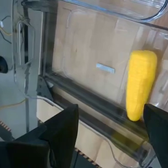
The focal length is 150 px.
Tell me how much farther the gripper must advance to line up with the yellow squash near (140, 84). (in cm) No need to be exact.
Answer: Close to 12 centimeters.
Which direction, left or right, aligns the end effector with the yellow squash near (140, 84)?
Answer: The yellow squash near (140, 84)? right.
